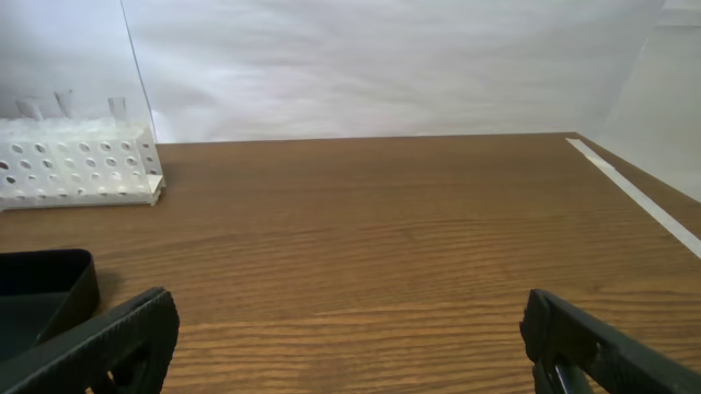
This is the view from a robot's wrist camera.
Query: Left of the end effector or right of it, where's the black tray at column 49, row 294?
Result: left
